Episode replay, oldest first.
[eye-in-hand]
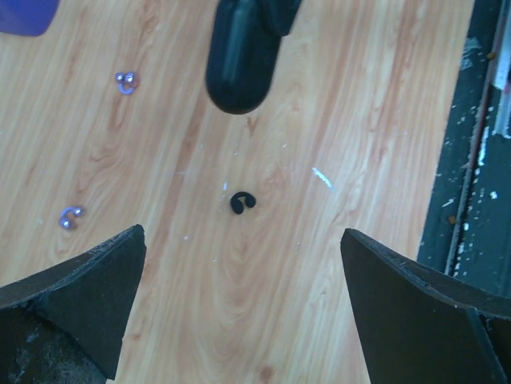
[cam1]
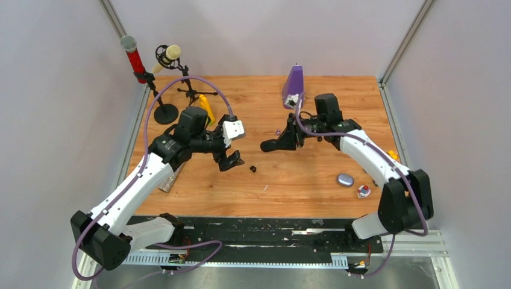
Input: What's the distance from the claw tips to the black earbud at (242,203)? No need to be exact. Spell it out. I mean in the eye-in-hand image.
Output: twenty-three centimetres
